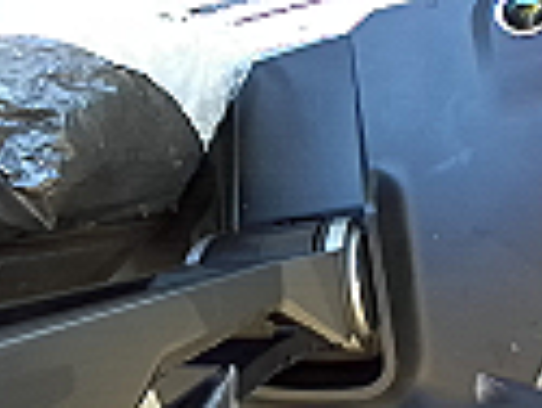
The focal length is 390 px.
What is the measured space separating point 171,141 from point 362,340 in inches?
10.54

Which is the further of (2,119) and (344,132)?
(344,132)

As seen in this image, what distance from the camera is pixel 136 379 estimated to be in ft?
0.553

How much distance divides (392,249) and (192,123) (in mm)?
249

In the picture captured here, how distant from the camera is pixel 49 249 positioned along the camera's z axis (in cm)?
35.0

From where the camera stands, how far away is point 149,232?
0.441 metres

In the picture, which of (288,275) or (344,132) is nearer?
(288,275)

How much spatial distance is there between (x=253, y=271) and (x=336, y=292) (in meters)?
0.101

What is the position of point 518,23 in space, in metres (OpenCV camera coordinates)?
(0.247, -0.181, 0.370)

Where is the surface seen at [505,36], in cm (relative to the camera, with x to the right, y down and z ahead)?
(23.9, -17.1, 37.9)

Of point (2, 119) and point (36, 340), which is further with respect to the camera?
point (2, 119)

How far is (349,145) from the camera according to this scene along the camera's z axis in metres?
0.471

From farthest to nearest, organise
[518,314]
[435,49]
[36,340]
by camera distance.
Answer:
[435,49]
[518,314]
[36,340]

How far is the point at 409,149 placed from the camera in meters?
0.406

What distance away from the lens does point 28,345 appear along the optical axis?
12.7 cm

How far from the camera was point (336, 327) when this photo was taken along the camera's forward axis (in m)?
0.316

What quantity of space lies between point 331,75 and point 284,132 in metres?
0.097

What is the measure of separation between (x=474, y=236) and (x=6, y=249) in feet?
1.333

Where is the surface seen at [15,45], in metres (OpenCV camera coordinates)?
(-0.214, -0.134, 0.349)

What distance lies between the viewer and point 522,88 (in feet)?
1.204

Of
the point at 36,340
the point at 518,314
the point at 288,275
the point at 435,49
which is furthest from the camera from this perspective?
the point at 435,49

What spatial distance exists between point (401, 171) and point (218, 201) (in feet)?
0.777

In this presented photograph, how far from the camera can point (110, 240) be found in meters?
0.397
